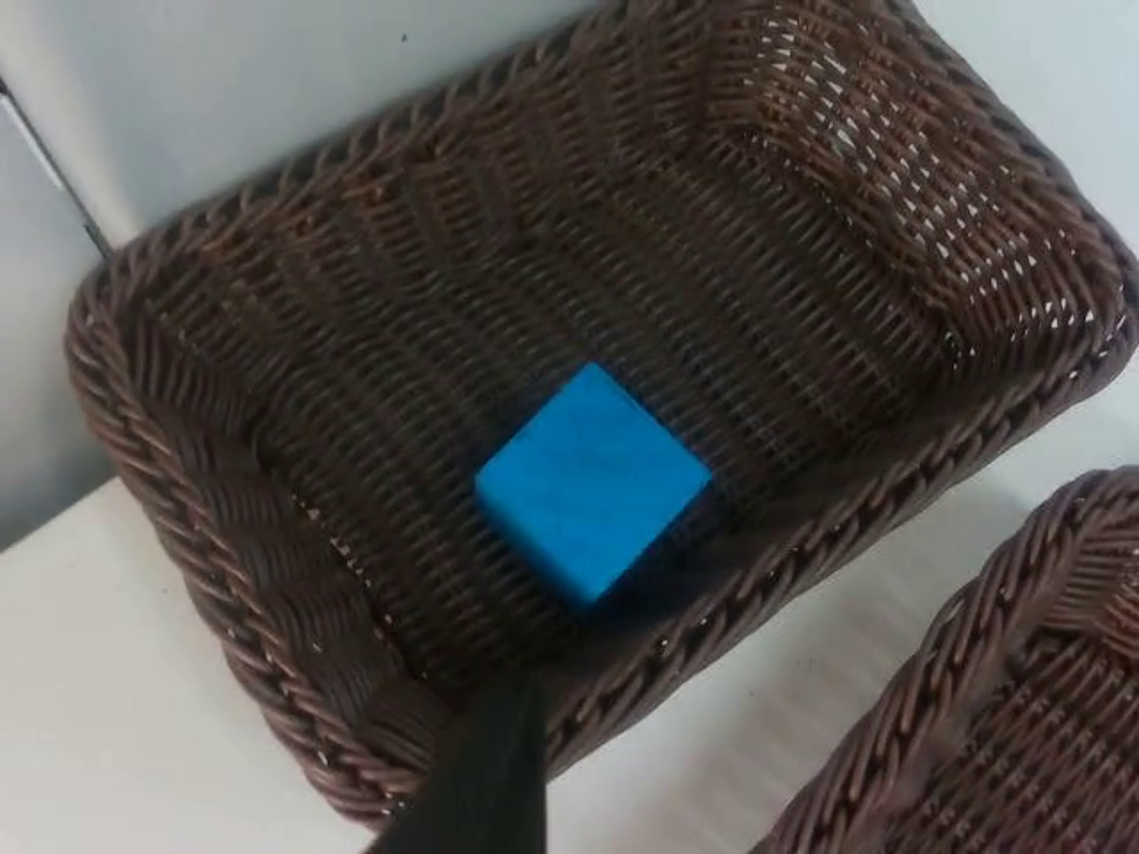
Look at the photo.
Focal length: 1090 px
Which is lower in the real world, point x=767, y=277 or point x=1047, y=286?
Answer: point x=767, y=277
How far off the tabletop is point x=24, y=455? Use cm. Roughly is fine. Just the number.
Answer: 0
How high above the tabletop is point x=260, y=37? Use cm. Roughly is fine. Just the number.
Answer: 11
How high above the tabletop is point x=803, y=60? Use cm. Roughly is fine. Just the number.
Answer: 5
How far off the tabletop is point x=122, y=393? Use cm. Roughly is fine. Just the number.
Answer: 7
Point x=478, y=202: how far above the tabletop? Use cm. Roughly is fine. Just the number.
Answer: 4
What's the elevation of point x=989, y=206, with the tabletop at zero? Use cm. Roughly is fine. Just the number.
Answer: 5
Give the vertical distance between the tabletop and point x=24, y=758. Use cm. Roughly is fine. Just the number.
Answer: 0
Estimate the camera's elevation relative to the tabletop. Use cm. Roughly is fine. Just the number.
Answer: 35
